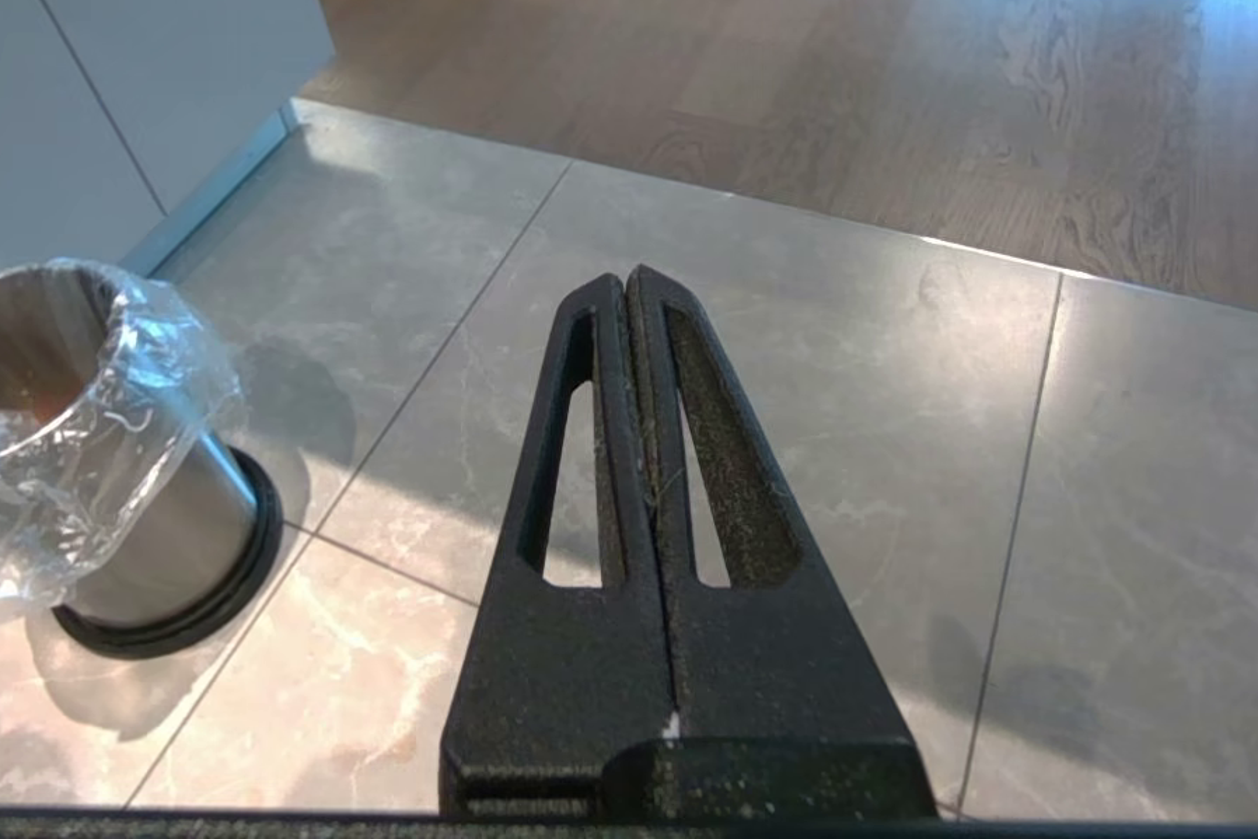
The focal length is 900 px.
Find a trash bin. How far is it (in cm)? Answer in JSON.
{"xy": [80, 500], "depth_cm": 59.8}
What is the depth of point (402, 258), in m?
1.027
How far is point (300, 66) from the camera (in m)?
1.079
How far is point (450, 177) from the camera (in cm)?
110.4
